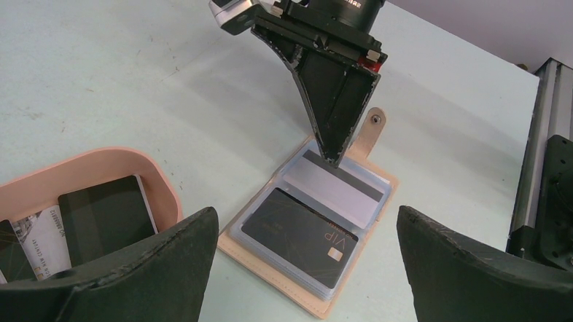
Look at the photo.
the black credit card at 16,269 horizontal side vs hand	left
depth at the black credit card at 16,269	0.203 metres
